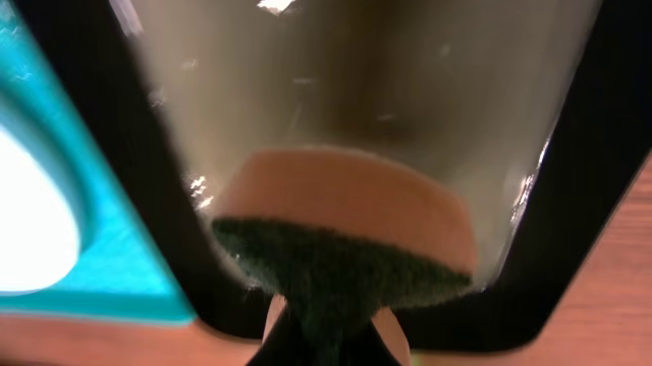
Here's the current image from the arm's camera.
Pixel column 565, row 145 and pixel column 628, row 150: which of them is farther from the lens?
A: pixel column 628, row 150 B: pixel column 565, row 145
Answer: B: pixel column 565, row 145
Next: pixel column 481, row 343 or pixel column 600, row 176, which is closer to the camera?
A: pixel column 600, row 176 B: pixel column 481, row 343
Answer: A: pixel column 600, row 176
Quick sanity check: pixel column 254, row 138 more than 80 mm out from the camera?
A: No B: Yes
Answer: B: Yes
Tell me how far into the scene pixel column 536, row 38 sits, measured from the camera.
A: 66 mm B: 119 mm C: 394 mm D: 217 mm
Answer: B: 119 mm
At what distance from the camera does pixel column 609, row 27 appear?
A: 109 mm B: 53 mm
Answer: A: 109 mm
Q: distance between pixel column 481, row 343 and pixel column 628, row 150?
A: 133 mm B: 66 mm C: 33 mm
Answer: A: 133 mm
